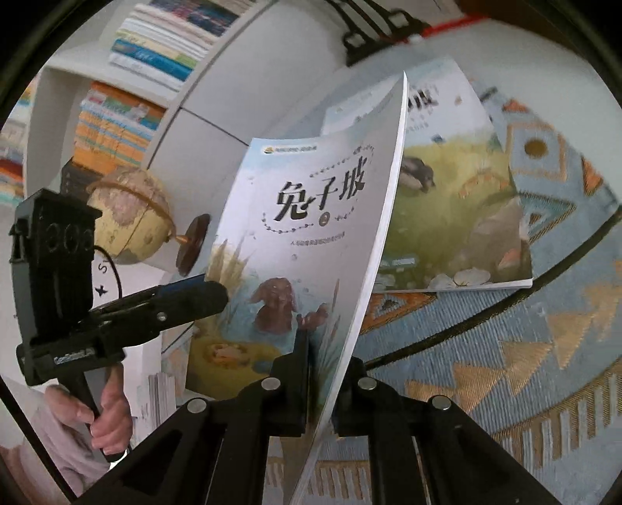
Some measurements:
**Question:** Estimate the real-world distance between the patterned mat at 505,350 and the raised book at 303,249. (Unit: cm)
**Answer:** 13.9

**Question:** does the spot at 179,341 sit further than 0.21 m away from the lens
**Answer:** yes

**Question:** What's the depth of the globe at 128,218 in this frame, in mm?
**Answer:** 295

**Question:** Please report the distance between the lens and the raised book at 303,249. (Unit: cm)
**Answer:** 16.5

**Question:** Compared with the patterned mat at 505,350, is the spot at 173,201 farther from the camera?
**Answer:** yes

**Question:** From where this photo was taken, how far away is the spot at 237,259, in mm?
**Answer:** 176

